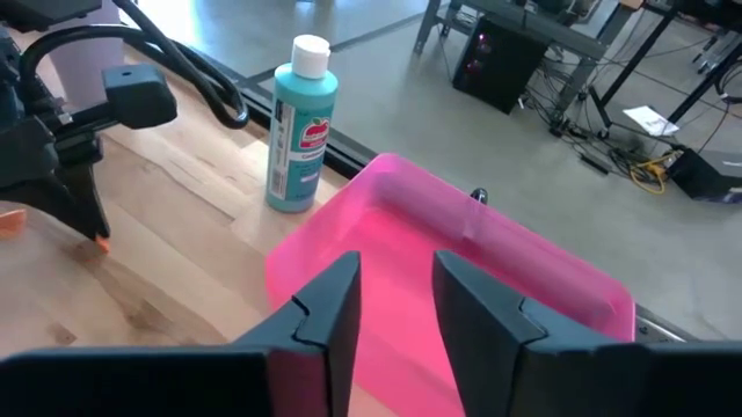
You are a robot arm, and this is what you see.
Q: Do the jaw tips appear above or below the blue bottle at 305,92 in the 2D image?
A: below
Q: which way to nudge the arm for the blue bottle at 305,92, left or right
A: left
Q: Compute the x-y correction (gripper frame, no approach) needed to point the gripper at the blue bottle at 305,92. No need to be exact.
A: left: 0.06 m, up: 0.04 m
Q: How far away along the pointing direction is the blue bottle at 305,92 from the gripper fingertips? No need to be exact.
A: 0.20 m
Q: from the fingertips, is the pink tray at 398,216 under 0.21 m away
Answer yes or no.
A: no
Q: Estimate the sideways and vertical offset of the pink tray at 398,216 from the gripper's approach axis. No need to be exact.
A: right: 0.02 m, down: 0.10 m
